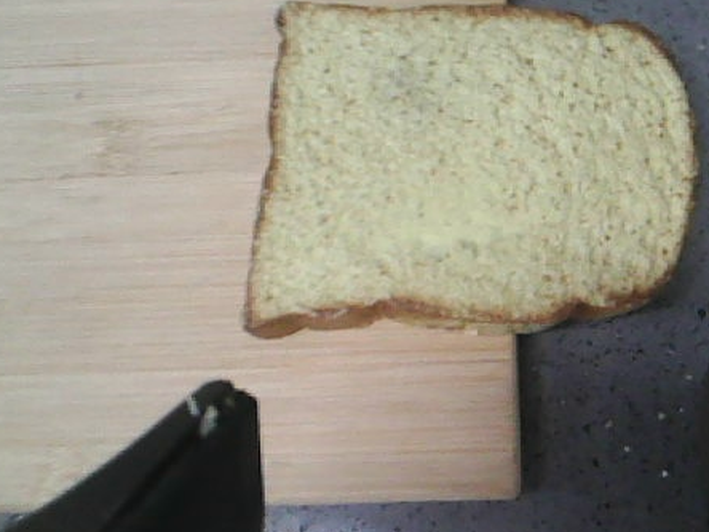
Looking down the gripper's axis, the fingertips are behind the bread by 0.148 meters.
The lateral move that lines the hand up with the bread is 0.004 meters right.
